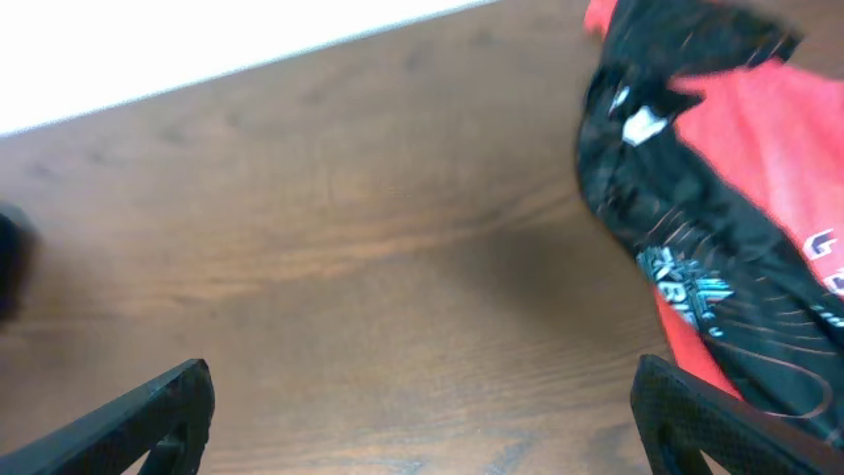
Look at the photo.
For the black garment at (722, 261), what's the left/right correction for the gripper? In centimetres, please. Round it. 23 centimetres right
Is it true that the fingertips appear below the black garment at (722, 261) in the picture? yes
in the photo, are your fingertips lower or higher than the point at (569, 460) higher
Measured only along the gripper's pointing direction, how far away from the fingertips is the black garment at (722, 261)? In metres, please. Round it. 0.22 metres
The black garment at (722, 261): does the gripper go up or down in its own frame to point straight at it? down
